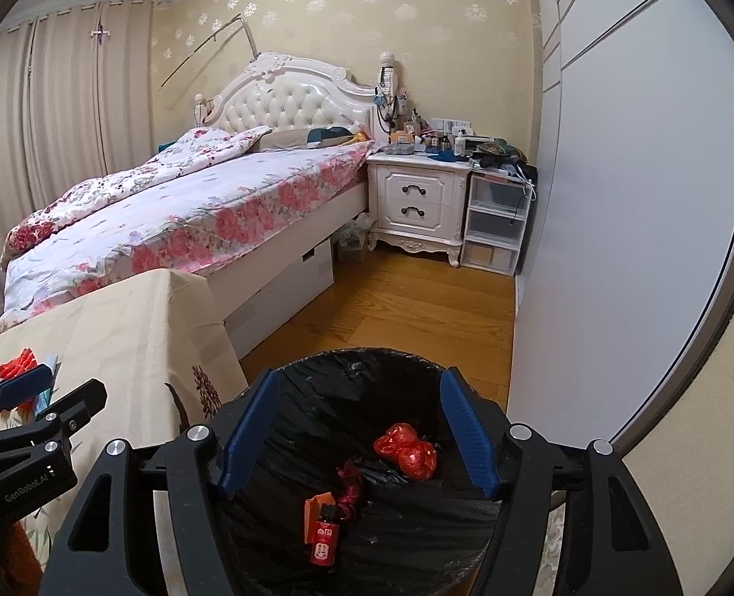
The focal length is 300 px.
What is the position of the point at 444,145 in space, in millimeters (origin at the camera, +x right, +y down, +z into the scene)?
(434, -842, 1483)

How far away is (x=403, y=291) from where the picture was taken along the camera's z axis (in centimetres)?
141.7

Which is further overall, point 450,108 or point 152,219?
point 450,108

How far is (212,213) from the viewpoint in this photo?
0.726 metres

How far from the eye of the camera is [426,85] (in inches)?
58.53

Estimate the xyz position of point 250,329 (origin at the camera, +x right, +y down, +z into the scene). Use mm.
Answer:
(-424, 113, 1041)

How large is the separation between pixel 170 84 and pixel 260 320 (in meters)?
2.898

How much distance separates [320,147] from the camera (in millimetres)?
1484

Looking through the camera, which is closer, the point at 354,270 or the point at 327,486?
the point at 327,486

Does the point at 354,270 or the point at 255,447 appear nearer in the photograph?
the point at 255,447

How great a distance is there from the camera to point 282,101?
177.4 cm

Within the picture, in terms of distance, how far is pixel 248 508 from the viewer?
216 millimetres

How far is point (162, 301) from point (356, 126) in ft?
5.856

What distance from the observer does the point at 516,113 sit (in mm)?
1371

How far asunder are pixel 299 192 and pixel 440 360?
2.622ft

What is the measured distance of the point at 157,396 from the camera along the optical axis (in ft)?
0.599

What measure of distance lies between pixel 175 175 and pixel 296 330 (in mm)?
988

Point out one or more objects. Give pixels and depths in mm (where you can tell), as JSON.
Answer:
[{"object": "black-lined trash bin", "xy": [394, 368], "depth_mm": 321}, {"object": "small red bottle", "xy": [322, 540], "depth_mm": 218}, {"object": "crumpled red bag", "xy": [406, 451], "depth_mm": 289}, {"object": "grey wardrobe", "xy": [628, 227]}]
